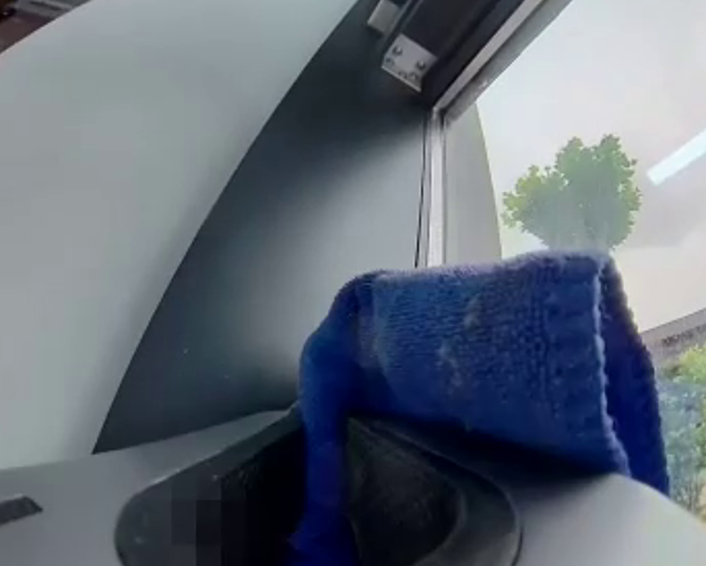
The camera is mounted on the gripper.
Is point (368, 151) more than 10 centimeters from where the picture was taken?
yes
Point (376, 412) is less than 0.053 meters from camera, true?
no
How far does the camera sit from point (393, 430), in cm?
8.8
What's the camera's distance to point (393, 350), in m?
0.087
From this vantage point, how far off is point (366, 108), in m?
0.217
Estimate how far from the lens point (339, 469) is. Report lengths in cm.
10.0
